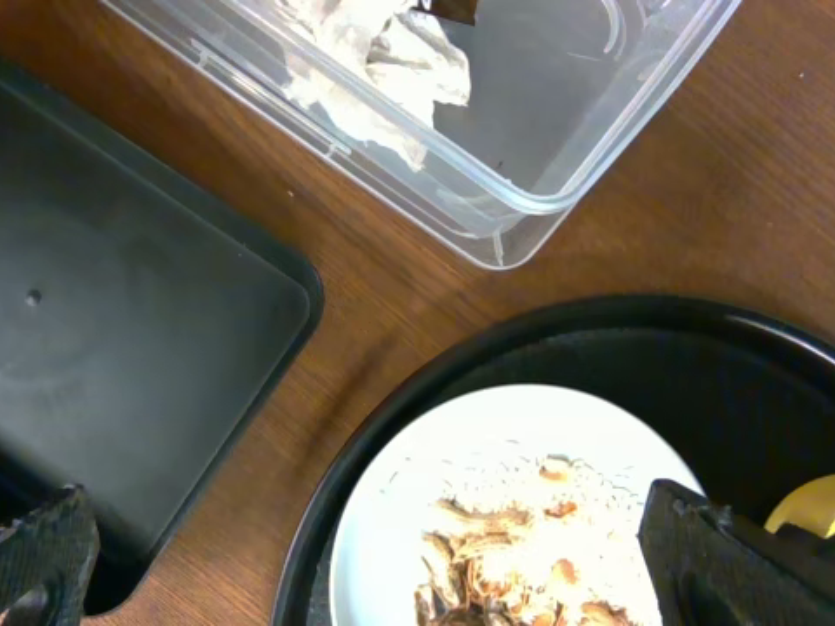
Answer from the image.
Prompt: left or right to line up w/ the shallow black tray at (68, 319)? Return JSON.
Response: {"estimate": "left"}

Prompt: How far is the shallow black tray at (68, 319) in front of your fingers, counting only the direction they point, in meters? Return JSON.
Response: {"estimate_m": 0.187}

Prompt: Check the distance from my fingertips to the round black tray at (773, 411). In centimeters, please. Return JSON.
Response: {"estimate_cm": 28.4}

